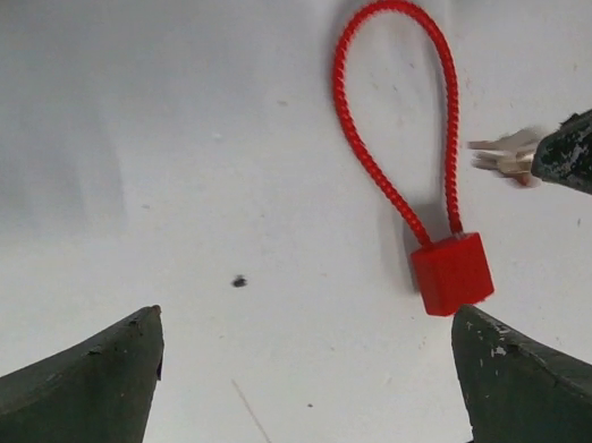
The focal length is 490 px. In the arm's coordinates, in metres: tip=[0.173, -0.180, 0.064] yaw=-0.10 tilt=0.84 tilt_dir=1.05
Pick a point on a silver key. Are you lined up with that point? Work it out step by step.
Silver key: at (505, 156)
Going straight down, the gripper lands at: (251, 290)
Gap right in the picture: about 0.135 m
Gap up in the picture: about 0.058 m
Picture right, in the arm's axes = (cos(yaw), sin(yaw)) = (cos(-0.10), sin(-0.10)) = (0.995, -0.100)
Picture up, in the arm's axes = (-sin(yaw), cos(yaw)) = (0.100, 0.995)
Move = gap right * picture right + gap up * picture up = 0.135 * (0.995, -0.100) + 0.058 * (0.100, 0.995) = (0.140, 0.044) m
New position = tip + move = (0.173, -0.180) + (0.140, 0.044) = (0.313, -0.136) m
Distance to move = sqrt(0.140^2 + 0.044^2) = 0.147 m
Lined up (within 0.02 m)? 0.147 >= 0.02, so no
